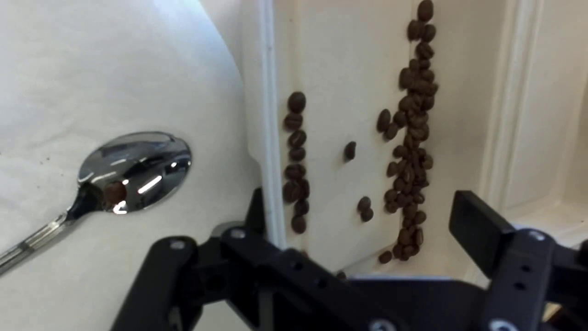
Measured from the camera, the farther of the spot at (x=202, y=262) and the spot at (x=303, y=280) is the spot at (x=202, y=262).
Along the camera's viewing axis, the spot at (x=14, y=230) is 154 mm out.
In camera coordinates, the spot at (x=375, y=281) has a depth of 96 mm.
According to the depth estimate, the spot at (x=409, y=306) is 85 mm from the camera.
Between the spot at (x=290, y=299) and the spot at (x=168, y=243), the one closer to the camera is the spot at (x=290, y=299).
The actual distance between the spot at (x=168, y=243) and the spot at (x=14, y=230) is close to 100 mm.
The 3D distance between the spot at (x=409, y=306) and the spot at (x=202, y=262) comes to 64 mm.
